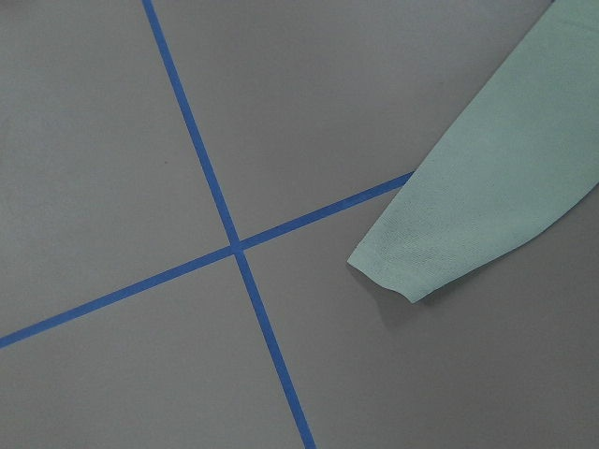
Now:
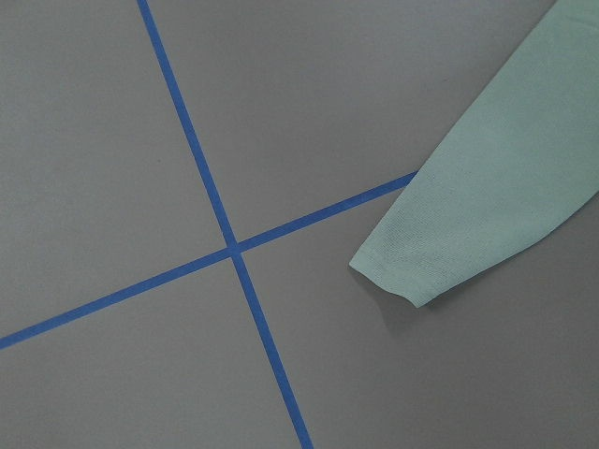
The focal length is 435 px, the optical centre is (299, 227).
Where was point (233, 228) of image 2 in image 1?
[236, 227]
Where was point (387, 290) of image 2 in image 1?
[384, 286]
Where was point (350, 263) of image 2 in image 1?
[348, 260]
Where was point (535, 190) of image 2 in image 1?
[529, 189]
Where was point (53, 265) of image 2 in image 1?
[65, 262]
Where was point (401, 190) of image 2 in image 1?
[397, 190]
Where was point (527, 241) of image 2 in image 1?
[521, 239]
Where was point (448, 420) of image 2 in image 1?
[444, 413]
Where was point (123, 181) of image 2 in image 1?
[131, 182]
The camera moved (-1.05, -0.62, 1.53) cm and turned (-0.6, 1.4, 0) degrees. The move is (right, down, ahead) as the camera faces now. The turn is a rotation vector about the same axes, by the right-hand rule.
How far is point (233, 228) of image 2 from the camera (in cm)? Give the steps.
Same point in image 1: (236, 227)
Lens distortion: small
Without the rotation = (236, 227) rotated by (0.6, -1.4, 0) degrees = (225, 222)
Parallax in x = 225 - 233 = -8 px, too small to triangulate
Depth by eye ≈ 42.4 cm
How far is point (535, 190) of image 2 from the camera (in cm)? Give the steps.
Same point in image 1: (529, 189)
Lens distortion: small
Without the rotation = (529, 189) rotated by (0.6, -1.4, 0) degrees = (516, 185)
Parallax in x = 516 - 535 = -19 px
Pixels from centre = 516 - 299 = 217 px
Depth = (focal length * move right - pixels from centre * move ahead) / parallax = (435 * (-1.05) - 217 * 1.53) / (-19) = (-456.75 - 332.01) / (-19) = -788.76 / (-19) = 41.5 cm
